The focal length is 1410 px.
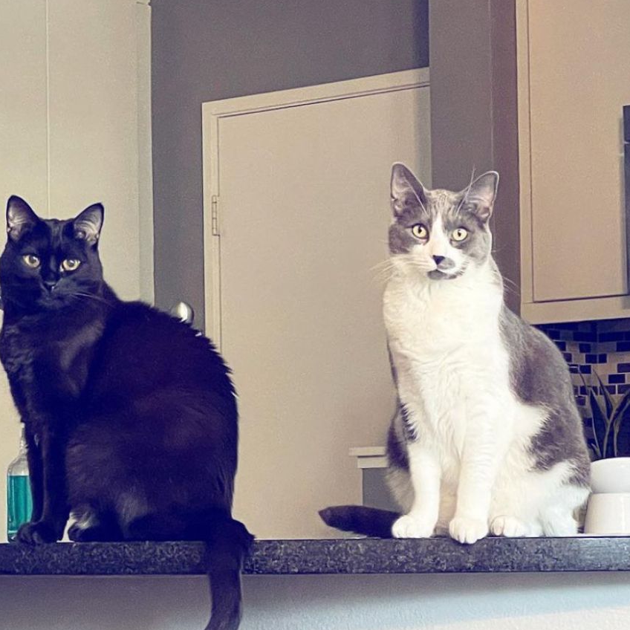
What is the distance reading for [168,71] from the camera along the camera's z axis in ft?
16.0

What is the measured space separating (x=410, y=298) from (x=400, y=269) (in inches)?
2.1

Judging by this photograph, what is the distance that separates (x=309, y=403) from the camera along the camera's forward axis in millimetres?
4498

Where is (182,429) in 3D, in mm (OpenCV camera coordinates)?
(-160, 138, 1700)

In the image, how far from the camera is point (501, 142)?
3.68m

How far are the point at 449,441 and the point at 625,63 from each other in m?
2.09

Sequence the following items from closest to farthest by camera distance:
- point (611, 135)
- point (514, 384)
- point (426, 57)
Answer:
1. point (514, 384)
2. point (611, 135)
3. point (426, 57)

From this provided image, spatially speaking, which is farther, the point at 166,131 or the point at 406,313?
the point at 166,131

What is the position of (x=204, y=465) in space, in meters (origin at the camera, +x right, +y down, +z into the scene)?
(-0.13, 0.18, 1.68)

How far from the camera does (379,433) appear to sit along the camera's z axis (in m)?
4.35

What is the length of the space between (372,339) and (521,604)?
113 inches

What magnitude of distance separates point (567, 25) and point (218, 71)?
4.97ft

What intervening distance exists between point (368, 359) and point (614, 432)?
3.10ft

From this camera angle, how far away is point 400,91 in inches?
173

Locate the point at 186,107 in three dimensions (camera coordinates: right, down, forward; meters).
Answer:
(-0.44, -0.71, 4.84)

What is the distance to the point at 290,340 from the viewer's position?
4574 mm

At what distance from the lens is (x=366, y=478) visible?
4.16 metres

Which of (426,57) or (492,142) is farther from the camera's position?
(426,57)

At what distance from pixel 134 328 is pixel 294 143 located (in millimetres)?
2845

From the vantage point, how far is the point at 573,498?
5.57ft

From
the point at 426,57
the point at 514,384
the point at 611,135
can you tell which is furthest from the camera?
the point at 426,57

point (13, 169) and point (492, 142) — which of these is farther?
point (13, 169)

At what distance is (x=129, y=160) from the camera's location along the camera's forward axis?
482 cm
